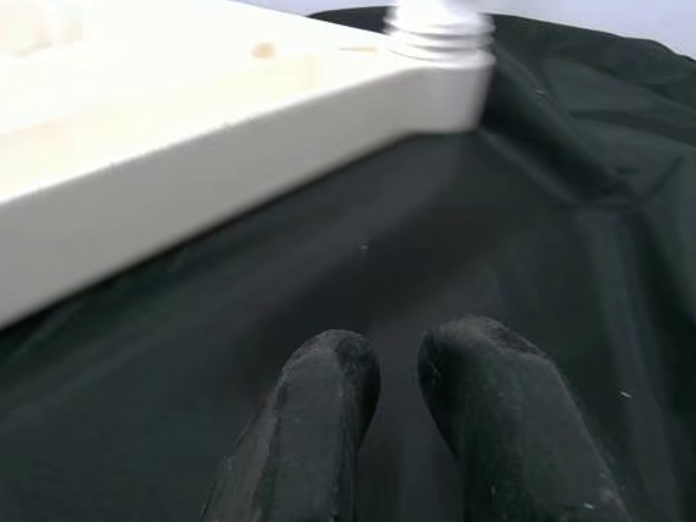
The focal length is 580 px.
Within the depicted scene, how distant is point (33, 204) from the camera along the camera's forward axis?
13.7cm

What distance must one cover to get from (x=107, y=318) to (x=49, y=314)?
0.044 feet

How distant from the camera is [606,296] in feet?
0.52

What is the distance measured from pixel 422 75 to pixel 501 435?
0.20 meters

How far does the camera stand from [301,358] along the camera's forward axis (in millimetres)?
79

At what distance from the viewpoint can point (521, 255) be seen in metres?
0.17

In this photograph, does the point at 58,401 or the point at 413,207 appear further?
the point at 413,207

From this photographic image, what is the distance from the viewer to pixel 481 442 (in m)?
0.07

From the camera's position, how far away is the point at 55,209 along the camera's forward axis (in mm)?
137

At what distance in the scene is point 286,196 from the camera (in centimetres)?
18.9

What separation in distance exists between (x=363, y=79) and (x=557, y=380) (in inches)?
7.18

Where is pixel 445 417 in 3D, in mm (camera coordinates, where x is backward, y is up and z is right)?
(-82, -22, 14)

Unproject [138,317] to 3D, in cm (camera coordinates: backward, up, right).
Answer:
(-14.2, -1.4, -5.1)

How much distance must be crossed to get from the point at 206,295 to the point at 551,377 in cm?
10.1

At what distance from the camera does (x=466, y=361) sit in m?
0.08

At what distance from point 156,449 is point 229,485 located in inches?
2.18

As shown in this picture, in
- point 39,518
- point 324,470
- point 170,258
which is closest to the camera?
point 324,470

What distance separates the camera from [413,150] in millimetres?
230

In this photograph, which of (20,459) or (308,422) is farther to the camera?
(20,459)

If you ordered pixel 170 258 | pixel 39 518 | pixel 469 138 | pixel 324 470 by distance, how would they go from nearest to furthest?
pixel 324 470, pixel 39 518, pixel 170 258, pixel 469 138

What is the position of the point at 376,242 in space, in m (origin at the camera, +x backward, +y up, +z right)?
(-0.173, 0.005, 0.008)
